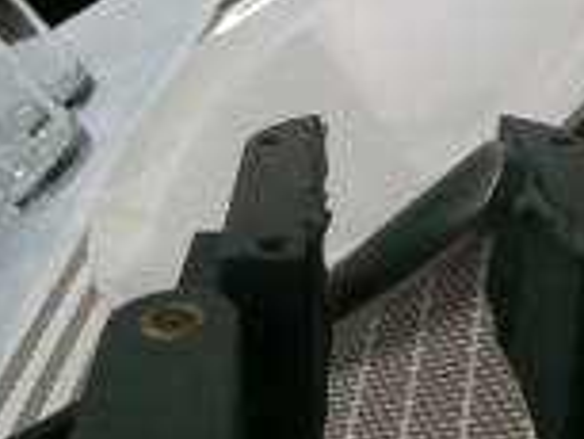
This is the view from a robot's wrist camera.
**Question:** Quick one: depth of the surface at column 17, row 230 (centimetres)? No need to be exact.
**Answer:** 36 cm

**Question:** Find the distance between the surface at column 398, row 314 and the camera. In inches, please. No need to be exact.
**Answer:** 7 in

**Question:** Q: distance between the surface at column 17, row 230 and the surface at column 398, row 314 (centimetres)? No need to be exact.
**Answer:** 24 cm

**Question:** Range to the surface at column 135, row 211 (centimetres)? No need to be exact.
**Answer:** 26 cm

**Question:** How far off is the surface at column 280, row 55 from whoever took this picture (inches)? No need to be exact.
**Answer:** 12 in

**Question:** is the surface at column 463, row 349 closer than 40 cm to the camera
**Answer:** yes

